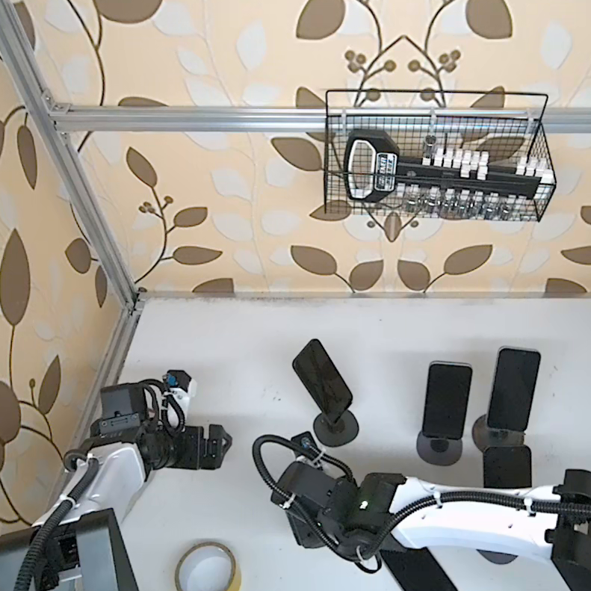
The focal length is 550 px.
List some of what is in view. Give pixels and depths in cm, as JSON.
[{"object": "back right phone stand", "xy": [486, 436], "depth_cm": 99.4}, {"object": "back middle phone stand", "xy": [441, 450], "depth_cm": 98.8}, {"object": "back left phone stand", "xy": [338, 433], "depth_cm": 101.7}, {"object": "back wire basket", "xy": [461, 155], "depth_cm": 82.5}, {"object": "black handled tool in basket", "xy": [375, 169], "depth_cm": 85.8}]
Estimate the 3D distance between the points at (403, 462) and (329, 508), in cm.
36.1
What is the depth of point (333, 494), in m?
0.649
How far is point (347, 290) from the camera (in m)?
1.263
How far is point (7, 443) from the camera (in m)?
0.864
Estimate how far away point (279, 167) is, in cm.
101.9
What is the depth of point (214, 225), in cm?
112.1
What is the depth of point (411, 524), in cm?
56.4
